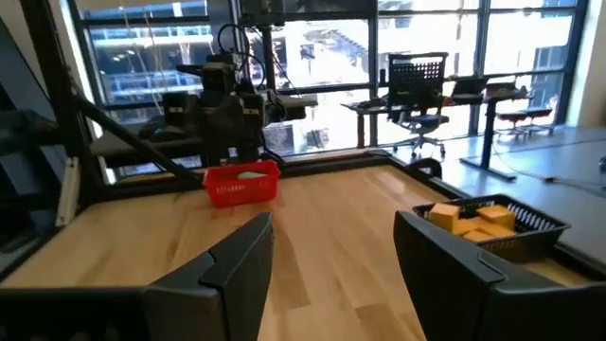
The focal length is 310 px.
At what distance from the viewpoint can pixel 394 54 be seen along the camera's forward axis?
2.37 meters

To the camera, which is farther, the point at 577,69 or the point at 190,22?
the point at 577,69

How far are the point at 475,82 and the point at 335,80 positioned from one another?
142.8cm

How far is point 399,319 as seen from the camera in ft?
1.06

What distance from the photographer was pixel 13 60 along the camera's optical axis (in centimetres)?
238.6

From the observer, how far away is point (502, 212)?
0.43 meters

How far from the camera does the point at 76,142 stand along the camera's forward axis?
2.110 feet

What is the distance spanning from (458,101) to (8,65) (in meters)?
3.64

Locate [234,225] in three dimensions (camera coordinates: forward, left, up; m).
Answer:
(0.545, 0.134, -0.096)

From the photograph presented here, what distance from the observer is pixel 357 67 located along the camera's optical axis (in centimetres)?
351.1

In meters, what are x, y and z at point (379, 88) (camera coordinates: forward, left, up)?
(3.603, -0.814, 0.977)

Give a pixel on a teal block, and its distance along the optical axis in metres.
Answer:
(251,175), 0.676 metres

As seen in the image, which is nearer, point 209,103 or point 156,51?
point 209,103

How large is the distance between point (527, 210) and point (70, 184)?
2.724 feet

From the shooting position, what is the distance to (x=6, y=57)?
7.589ft

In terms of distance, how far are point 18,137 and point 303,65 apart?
2948mm

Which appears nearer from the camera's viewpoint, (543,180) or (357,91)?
(543,180)

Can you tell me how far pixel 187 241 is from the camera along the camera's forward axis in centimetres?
50.2
